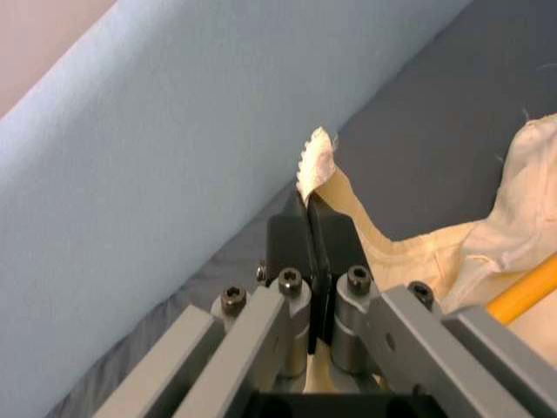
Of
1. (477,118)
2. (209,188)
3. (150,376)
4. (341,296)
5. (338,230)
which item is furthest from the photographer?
(209,188)

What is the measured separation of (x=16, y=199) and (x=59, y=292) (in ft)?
0.539

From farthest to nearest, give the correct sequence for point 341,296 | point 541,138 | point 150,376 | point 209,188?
point 209,188 → point 541,138 → point 341,296 → point 150,376

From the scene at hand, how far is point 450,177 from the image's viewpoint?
44.3cm

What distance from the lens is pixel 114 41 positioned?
0.419 metres

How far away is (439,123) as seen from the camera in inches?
19.75

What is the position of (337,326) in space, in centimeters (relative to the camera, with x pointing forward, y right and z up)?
(9.5, 2.1, -2.9)

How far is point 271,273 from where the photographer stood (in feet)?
0.321

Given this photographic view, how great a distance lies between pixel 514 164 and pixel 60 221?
70.2 cm

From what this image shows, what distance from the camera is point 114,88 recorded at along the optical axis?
433 millimetres

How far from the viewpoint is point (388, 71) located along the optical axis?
0.626 m

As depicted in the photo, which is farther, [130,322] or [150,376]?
[130,322]

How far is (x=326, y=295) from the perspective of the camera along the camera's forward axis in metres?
0.098

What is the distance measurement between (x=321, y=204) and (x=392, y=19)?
571 millimetres

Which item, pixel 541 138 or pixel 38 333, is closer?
pixel 541 138

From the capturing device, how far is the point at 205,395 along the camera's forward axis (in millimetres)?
58

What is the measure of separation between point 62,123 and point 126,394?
49.0 cm

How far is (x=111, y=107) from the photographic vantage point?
44.2cm

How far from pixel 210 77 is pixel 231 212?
0.224 meters

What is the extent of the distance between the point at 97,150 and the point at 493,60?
70.0 centimetres

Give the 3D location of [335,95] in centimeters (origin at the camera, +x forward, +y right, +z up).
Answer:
(60.0, 12.7, 18.4)

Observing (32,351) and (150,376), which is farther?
(32,351)

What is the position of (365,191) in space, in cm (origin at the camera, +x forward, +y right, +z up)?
(50.6, 16.1, 2.7)
